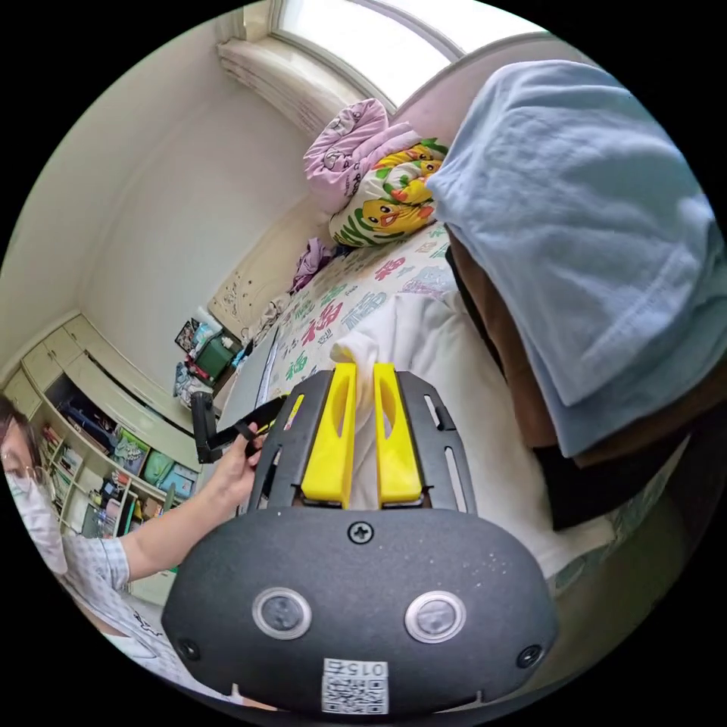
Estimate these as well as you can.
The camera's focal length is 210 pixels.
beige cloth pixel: (454, 394)
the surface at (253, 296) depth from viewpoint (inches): 80
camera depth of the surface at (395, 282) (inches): 24
